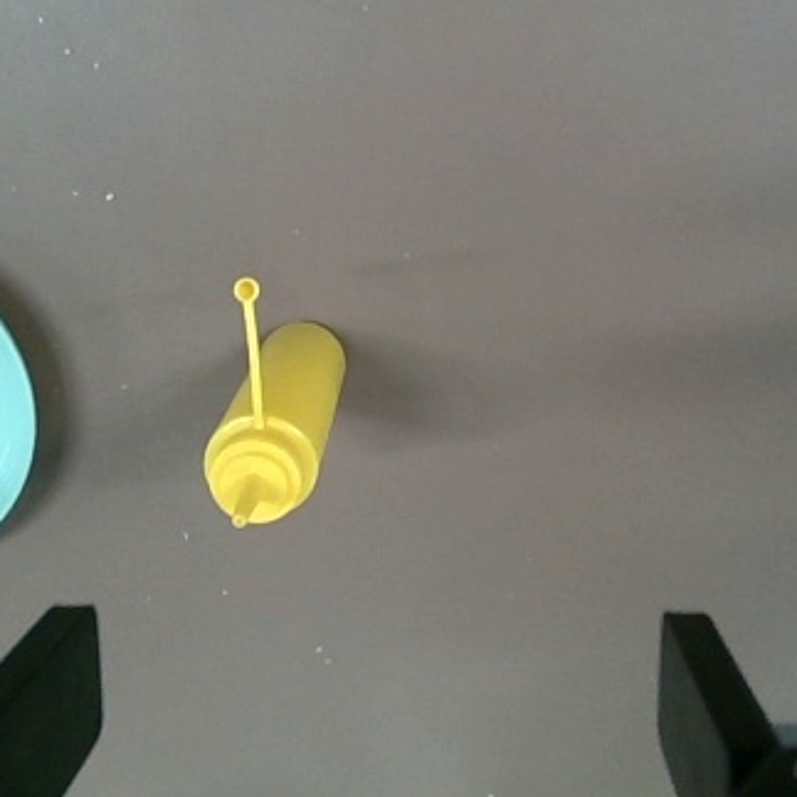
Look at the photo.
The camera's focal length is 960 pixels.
Operator: Is the yellow squeeze bottle at (x=275, y=423) positioned to the left or right of the gripper in this frame?
Robot: left
Operator: What is the projected distance from the fingertips to the yellow squeeze bottle at (x=275, y=423) along the approach direction?
Robot: ~9.0 in
